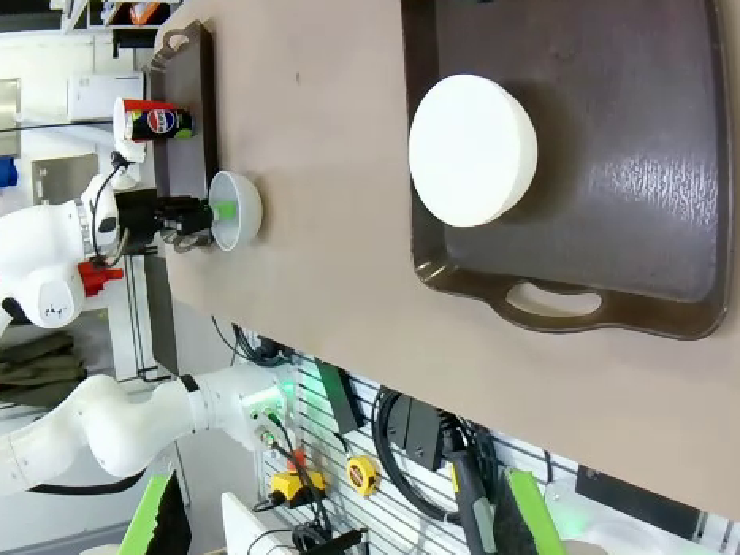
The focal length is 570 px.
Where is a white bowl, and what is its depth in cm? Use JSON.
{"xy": [235, 232], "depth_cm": 78.7}
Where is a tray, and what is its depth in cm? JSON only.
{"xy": [612, 62], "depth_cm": 33.1}
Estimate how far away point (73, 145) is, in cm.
376.3
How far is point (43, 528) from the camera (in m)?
4.135
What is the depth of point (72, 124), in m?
3.719
